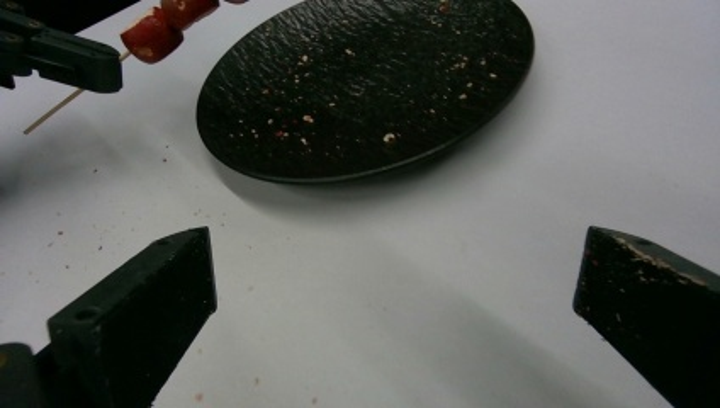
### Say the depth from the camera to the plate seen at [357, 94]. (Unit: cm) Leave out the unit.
22.6

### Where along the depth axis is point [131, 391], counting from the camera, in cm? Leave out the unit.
6.1

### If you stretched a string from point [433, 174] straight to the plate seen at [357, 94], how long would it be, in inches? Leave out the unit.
3.0

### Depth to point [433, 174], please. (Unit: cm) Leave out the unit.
18.8

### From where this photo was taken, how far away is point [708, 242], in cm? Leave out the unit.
13.7

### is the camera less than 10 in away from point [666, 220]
yes

